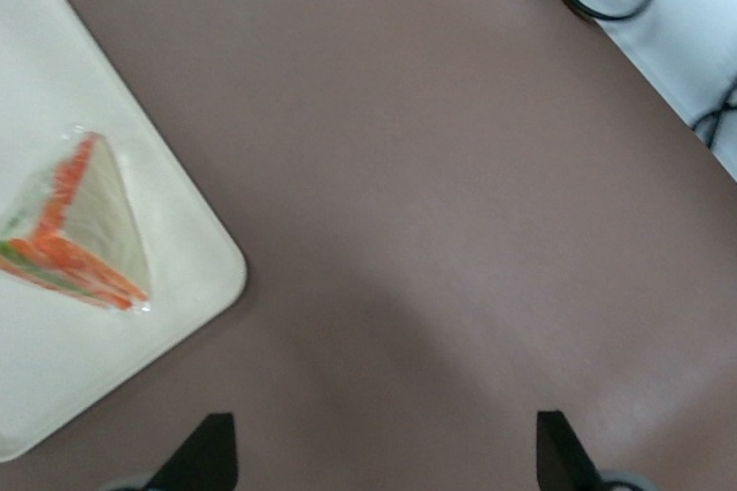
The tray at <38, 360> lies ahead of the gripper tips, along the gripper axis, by 26 cm.
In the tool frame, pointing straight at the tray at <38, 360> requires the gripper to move down.
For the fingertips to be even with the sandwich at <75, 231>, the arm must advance 21 cm.
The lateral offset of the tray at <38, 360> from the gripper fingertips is 31 cm left.
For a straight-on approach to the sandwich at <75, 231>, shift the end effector 23 cm left and 3 cm up.
